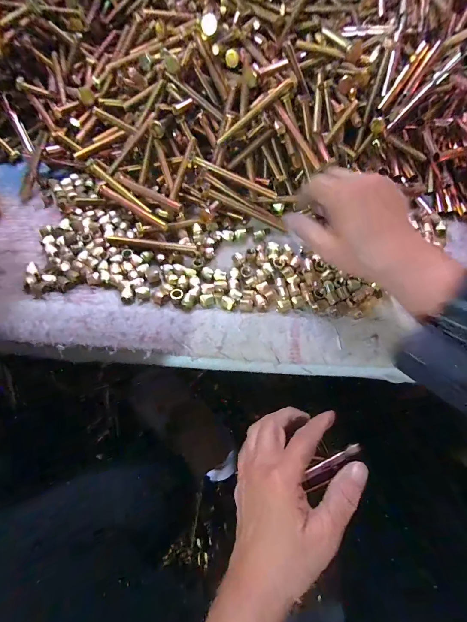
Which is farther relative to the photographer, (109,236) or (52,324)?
(109,236)

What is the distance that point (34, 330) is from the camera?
289 millimetres

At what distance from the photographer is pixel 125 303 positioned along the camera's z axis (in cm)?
30.2

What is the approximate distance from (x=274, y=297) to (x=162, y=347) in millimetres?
121

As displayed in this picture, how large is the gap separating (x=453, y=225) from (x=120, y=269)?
0.382 meters

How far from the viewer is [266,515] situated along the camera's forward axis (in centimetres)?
21.1

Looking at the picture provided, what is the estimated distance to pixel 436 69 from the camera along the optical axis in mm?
329

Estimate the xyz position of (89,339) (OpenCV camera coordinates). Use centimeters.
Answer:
(-13.7, 2.7, 28.8)

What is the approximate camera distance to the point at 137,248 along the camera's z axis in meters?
0.331

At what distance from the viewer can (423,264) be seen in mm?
215

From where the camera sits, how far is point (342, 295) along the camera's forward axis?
305mm

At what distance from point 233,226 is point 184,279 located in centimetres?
9.5

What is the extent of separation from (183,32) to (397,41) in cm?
24.6

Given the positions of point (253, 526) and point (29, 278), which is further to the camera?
point (29, 278)

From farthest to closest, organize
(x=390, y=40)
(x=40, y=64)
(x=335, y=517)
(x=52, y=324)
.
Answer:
(x=40, y=64), (x=390, y=40), (x=52, y=324), (x=335, y=517)

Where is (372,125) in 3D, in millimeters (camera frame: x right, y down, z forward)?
(165, -220, 357)

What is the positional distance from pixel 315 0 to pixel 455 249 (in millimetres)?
389

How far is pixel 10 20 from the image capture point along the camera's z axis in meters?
0.379

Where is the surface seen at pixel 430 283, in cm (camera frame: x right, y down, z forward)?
(13.9, -1.9, 21.2)

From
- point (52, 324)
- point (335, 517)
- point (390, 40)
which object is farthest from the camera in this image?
point (390, 40)

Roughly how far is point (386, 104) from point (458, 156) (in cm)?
10.3

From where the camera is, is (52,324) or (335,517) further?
(52,324)

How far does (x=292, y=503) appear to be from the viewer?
0.684 ft
